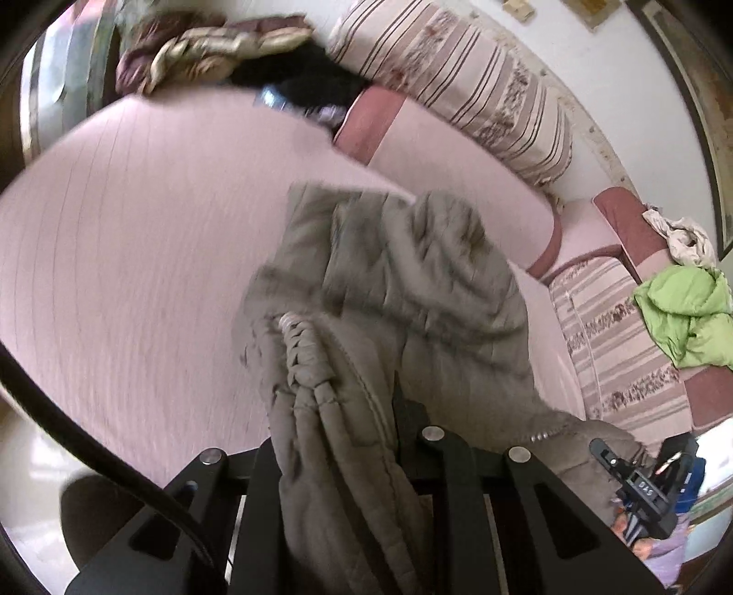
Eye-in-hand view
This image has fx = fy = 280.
1. So how far away from us is the pale pink sofa seat at pixel column 138, row 238 in this picture?
9.8 inches
2. Give me the direct distance from the pale pink sofa seat at pixel column 138, row 238 to the dark garment at pixel column 293, row 73.
24.6 inches
3. For the log: distance between the point at column 220, row 121 and the point at column 599, row 377?
45.1 inches
4. Which is the far one, the dark garment at pixel column 293, row 73 or the point at column 212, row 437?
the dark garment at pixel column 293, row 73
5. For this photo, is the point at column 257, row 472 or the point at column 220, row 121 closer to the camera?
the point at column 257, row 472
6. Give the depth of the point at column 547, row 138 relative to the camera.
22.6 inches
7. Which has more distance from the camera: the point at column 235, row 409 or the point at column 599, row 377?
the point at column 599, row 377
8. What's the distance from my viewpoint to the point at column 573, row 343?
28.0 inches
